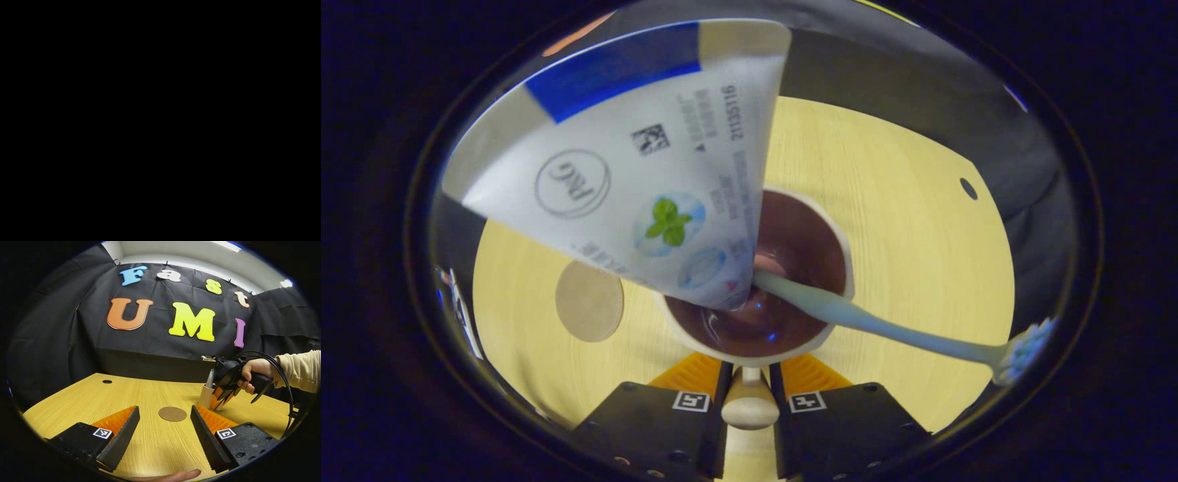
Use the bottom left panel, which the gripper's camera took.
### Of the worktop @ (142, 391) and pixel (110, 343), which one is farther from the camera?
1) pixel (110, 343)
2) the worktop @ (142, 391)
1

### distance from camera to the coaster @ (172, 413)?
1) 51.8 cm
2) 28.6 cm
2

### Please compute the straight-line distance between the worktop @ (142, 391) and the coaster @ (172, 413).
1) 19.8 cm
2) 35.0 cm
1

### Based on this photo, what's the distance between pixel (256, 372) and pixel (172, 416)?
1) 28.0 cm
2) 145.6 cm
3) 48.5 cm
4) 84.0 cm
1

